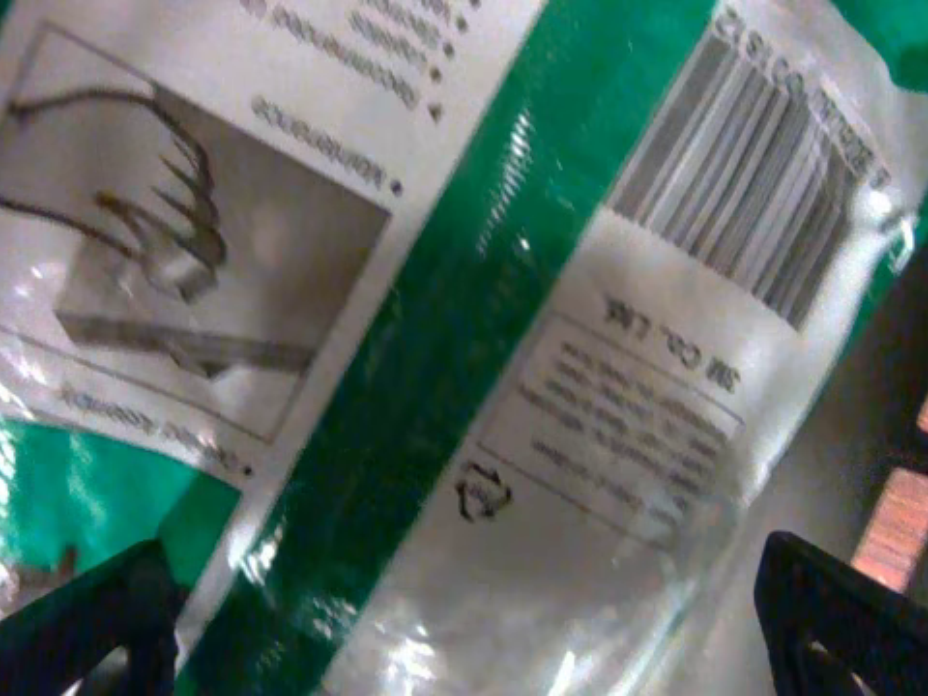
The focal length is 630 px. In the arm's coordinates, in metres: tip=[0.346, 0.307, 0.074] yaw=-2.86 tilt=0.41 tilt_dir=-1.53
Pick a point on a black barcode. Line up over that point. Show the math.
Black barcode: pixel (735, 184)
Going straight down, the gripper lands at: (463, 570)
Offset right in the image: about 0.038 m
Offset up in the image: about 0.058 m
Image right, in the arm's axes = (cos(yaw), sin(yaw)) = (cos(-2.86), sin(-2.86)) = (-0.961, -0.278)
Image up, in the arm's axes = (-sin(yaw), cos(yaw)) = (0.278, -0.961)
Move = offset right * image right + offset up * image up = 0.038 * (-0.961, -0.278) + 0.058 * (0.278, -0.961) = (-0.020, -0.066) m
Goal = tip + move = (0.346, 0.307) + (-0.020, -0.066) = (0.326, 0.241) m
Length of the move = sqrt((-0.020)^2 + (-0.066)^2) = 0.069 m
Lined up before moving (within 0.02 m)? 0.069 >= 0.02, so no
